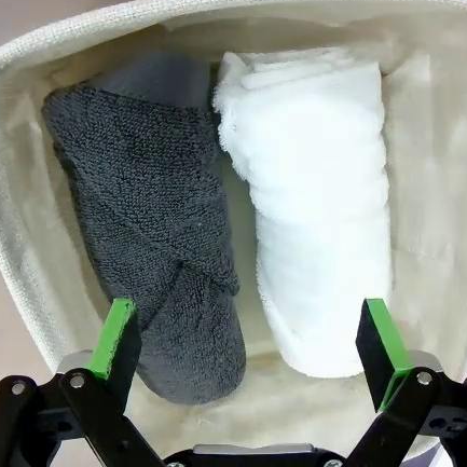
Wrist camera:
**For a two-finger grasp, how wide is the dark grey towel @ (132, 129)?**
7.2 centimeters

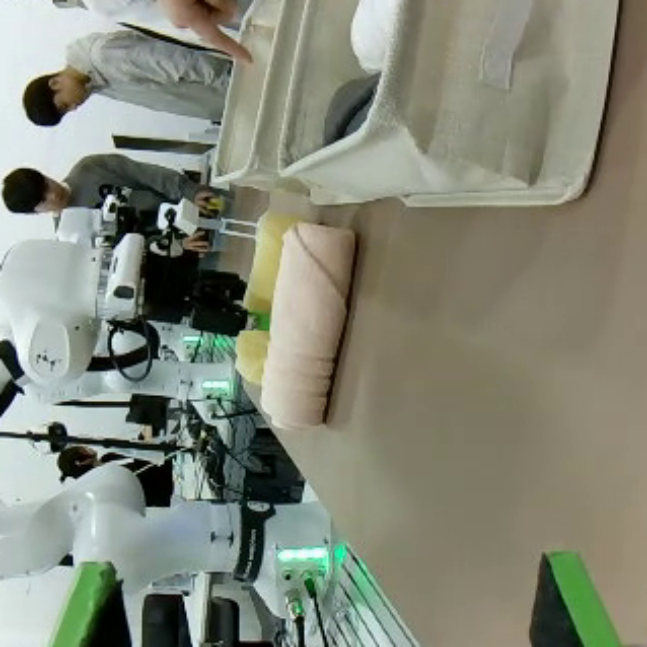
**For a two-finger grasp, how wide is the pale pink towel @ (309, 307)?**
7.3 centimeters

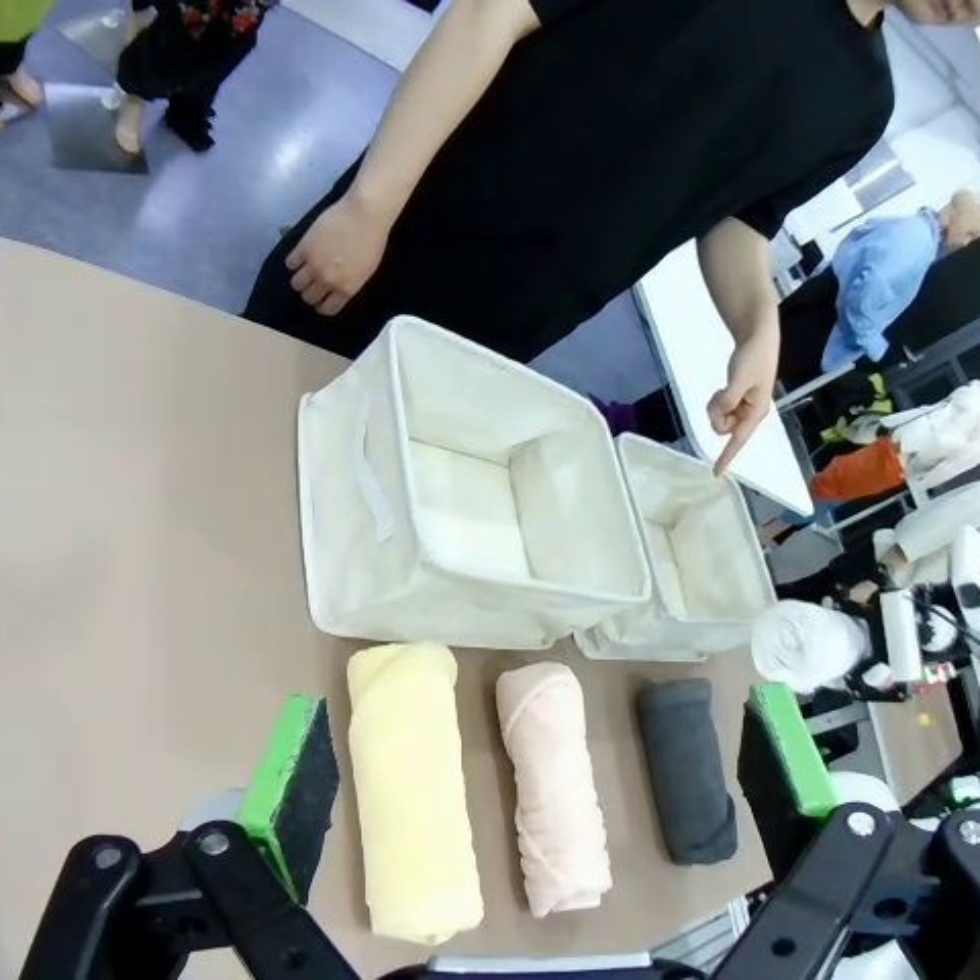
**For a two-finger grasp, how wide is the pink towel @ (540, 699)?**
6.5 centimeters

